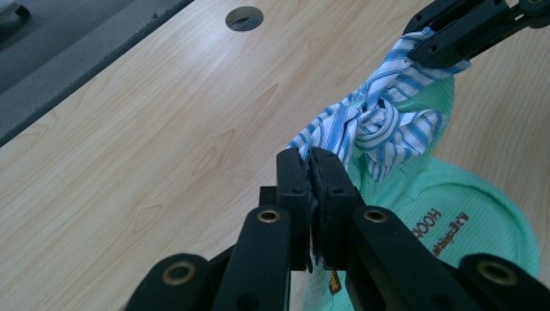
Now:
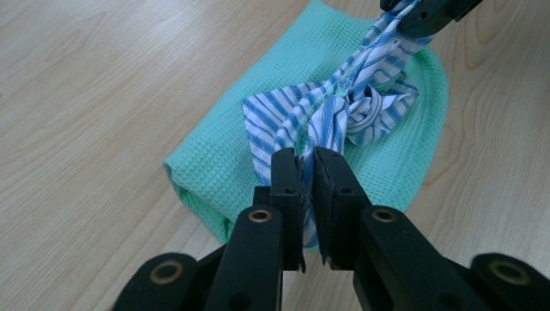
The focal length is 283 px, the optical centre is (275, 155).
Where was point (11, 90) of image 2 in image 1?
[168, 201]
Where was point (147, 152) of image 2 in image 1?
hidden
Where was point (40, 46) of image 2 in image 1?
[186, 159]
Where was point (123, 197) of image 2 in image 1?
out of view
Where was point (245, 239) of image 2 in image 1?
on the gripper
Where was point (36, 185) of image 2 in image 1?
hidden
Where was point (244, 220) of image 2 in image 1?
on the gripper
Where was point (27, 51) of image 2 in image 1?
[176, 163]
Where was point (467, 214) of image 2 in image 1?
out of view
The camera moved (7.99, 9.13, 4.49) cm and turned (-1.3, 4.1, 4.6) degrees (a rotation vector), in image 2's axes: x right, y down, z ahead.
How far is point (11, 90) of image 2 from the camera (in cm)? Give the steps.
Same point in image 1: (168, 201)
Lens distortion: small
With the camera's turn undone = (168, 201) rotated by (1.3, -4.1, -4.6) degrees = (149, 205)
Parallax in x = 149 - 11 = 138 px
Pixels from centre = 149 - 275 = -126 px
Depth = (focal length · move right - pixels from centre · move ahead) / parallax = (283 · 7.99 - (-126) · 4.49) / 138 = (2261.17 - (-565.74)) / 138 = 2826.91 / 138 = 20.5 cm
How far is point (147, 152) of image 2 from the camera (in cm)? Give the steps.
Same point in image 1: hidden, so can't triangulate
Depth ≈ 17.7 cm
